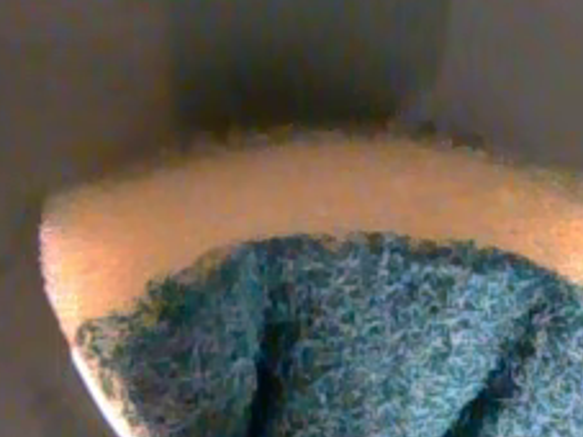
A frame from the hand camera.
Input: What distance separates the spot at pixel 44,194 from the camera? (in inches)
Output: approximately 3.5 inches
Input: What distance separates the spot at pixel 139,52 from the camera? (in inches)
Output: approximately 3.3 inches
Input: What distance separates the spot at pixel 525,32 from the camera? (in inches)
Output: approximately 3.3 inches
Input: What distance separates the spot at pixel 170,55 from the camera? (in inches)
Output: approximately 3.4 inches
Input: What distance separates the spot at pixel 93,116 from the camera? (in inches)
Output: approximately 3.4 inches
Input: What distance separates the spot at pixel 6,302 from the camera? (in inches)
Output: approximately 3.6 inches
